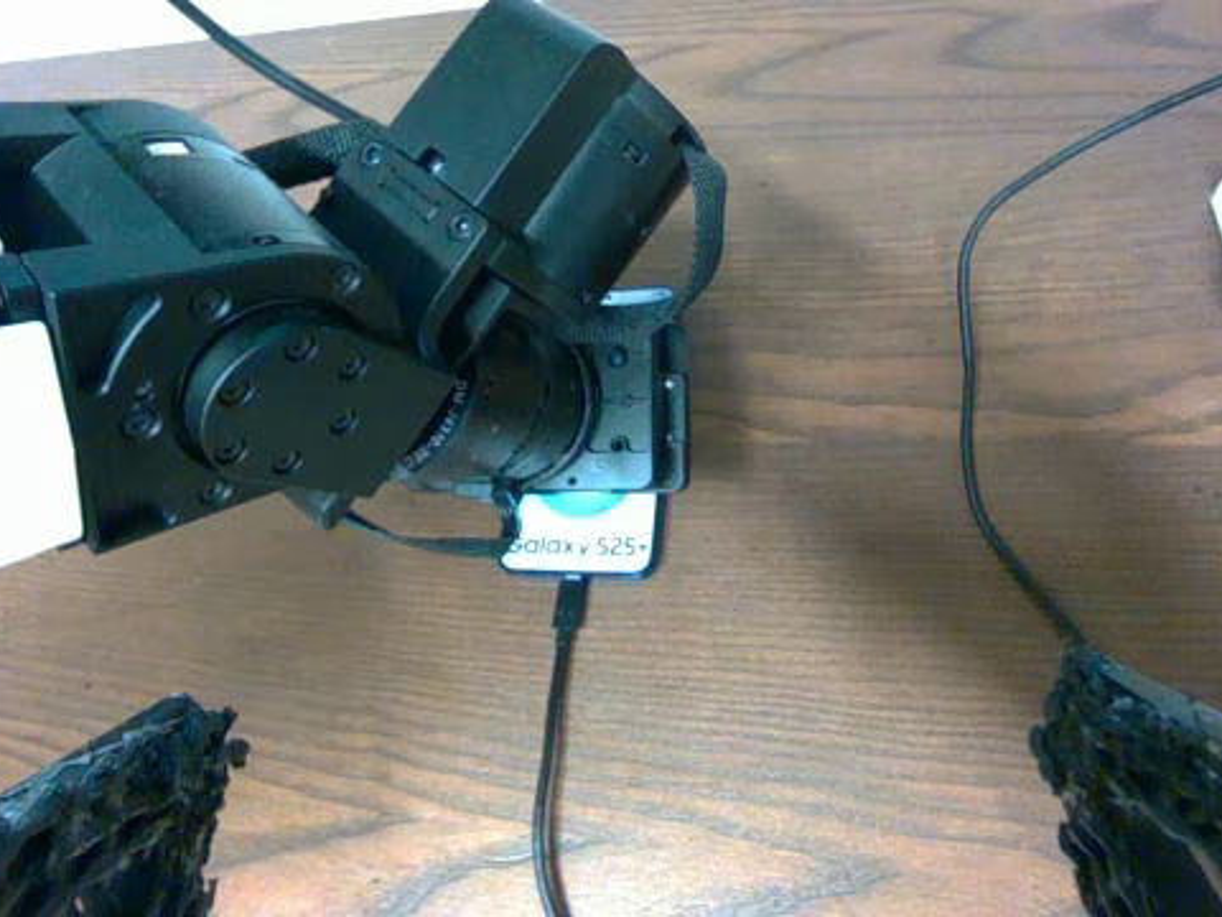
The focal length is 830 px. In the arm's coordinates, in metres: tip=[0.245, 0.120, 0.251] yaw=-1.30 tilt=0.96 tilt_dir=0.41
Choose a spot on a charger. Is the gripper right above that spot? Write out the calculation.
Charger: pixel (571, 604)
Spot straight below the gripper: (730, 878)
Gap right in the picture ≈ -0.064 m
Gap up in the picture ≈ 0.110 m
Picture right, in the arm's axes = (cos(yaw), sin(yaw)) = (cos(-1.30), sin(-1.30)) = (0.267, -0.964)
Picture up, in the arm's axes = (-sin(yaw), cos(yaw)) = (0.964, 0.267)
Move = gap right × picture right + gap up × picture up = -0.064 × (0.267, -0.964) + 0.110 × (0.964, 0.267) = (0.089, 0.091) m
Target = tip + move = (0.245, 0.120) + (0.089, 0.091) = (0.334, 0.211) m
Distance to move = √(0.089² + 0.091²) = 0.127 m
Lined up (within 0.02 m)? 0.127 ≥ 0.02, so no
